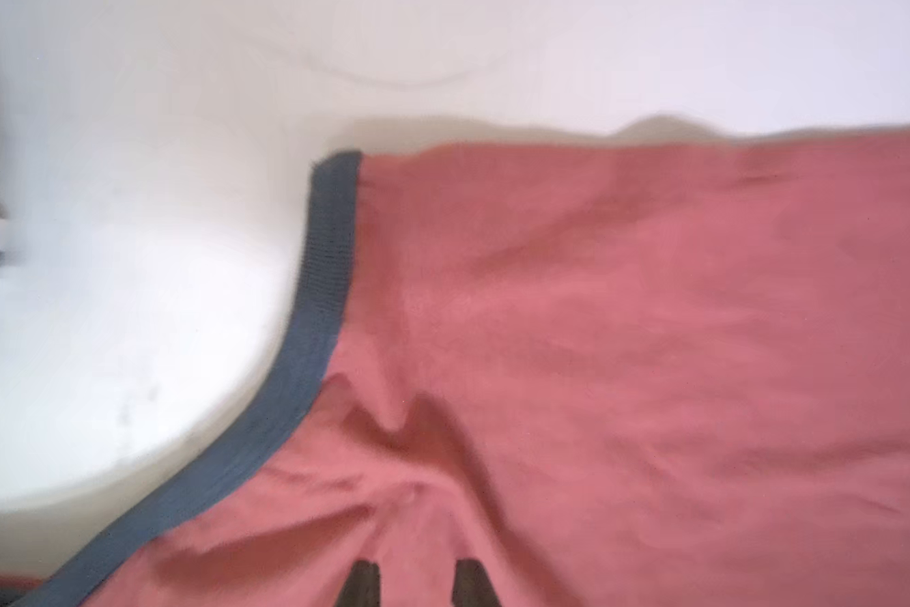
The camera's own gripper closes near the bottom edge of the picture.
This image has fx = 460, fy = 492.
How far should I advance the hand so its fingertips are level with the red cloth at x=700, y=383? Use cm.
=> 6.8 centimeters.
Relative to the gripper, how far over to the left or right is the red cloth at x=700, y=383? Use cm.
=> Right 9.6 centimeters.
